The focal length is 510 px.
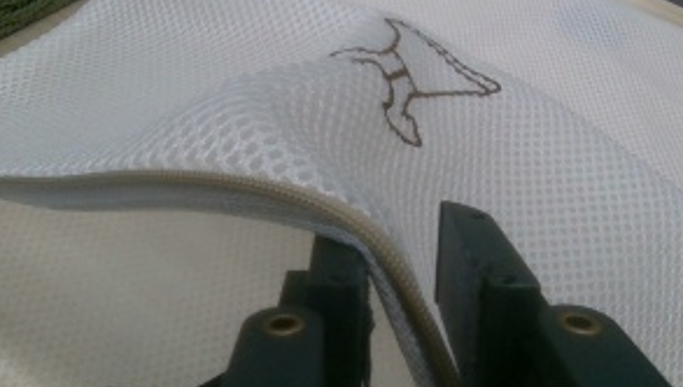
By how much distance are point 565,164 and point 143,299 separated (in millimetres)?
170

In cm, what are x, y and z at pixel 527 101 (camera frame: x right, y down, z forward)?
(7.3, -3.6, 19.8)

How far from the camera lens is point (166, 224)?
0.706ft

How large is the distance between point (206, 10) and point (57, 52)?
7.1cm

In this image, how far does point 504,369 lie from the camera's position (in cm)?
7.5

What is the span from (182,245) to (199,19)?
0.116 meters

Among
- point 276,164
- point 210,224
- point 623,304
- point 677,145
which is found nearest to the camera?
point 276,164

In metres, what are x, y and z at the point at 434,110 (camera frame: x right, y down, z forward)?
(0.037, -0.032, 0.200)

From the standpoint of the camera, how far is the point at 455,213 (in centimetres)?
10.1

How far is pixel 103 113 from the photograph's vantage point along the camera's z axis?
219mm

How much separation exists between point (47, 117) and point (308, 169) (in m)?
0.156

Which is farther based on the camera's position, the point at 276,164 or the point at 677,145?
the point at 677,145

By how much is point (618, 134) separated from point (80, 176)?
0.904 feet

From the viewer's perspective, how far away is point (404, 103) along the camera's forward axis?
0.197 metres

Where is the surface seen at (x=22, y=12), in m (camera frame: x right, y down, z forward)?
(-0.172, -0.097, 0.278)

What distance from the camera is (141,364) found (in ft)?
0.607

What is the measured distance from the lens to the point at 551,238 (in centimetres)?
18.0

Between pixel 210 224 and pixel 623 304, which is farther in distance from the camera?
pixel 210 224

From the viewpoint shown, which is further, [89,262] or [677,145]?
[677,145]

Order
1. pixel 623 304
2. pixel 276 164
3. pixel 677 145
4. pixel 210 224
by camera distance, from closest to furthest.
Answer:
pixel 276 164 < pixel 623 304 < pixel 210 224 < pixel 677 145

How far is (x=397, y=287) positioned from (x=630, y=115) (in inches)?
10.38

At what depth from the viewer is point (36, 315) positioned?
0.189 meters

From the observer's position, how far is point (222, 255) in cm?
21.1
